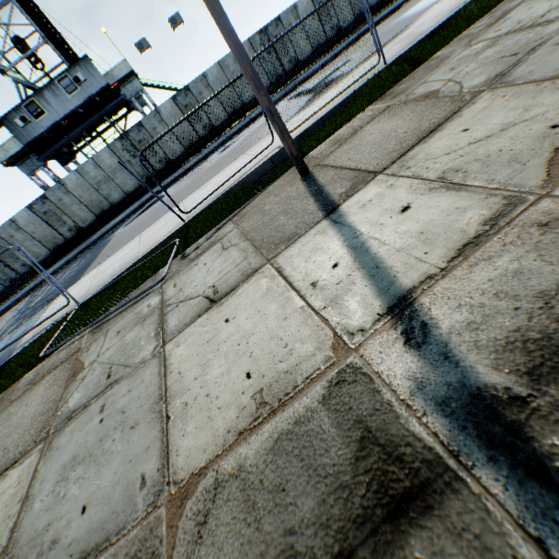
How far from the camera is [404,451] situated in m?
1.74

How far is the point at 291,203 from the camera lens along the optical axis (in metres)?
5.20

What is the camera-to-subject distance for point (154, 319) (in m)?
4.89

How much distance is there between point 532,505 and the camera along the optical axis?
1.34 meters

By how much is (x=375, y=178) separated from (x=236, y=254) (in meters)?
2.45

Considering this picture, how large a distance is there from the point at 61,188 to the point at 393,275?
21.7 meters

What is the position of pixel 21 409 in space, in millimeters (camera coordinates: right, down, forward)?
(-4579, 2304, 5225)

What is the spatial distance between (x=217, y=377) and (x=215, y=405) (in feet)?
1.06

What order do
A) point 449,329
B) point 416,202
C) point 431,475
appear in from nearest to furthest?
point 431,475 → point 449,329 → point 416,202

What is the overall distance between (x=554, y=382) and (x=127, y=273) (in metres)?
8.35

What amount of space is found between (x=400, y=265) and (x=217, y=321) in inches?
90.6

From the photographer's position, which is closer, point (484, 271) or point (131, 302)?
point (484, 271)

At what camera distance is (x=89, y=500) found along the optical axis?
2810mm

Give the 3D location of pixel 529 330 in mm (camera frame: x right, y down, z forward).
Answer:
(1542, 313, 1832)

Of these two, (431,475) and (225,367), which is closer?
(431,475)

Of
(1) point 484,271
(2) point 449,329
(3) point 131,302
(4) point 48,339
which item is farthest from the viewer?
(4) point 48,339

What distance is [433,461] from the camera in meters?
1.64

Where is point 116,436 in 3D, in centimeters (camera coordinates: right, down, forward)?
(-181, 173, 327)

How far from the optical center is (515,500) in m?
1.38

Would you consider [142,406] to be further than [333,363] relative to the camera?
Yes

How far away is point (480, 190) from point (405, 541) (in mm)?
2934

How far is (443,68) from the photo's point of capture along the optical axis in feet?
19.3

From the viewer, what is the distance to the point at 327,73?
1530 centimetres
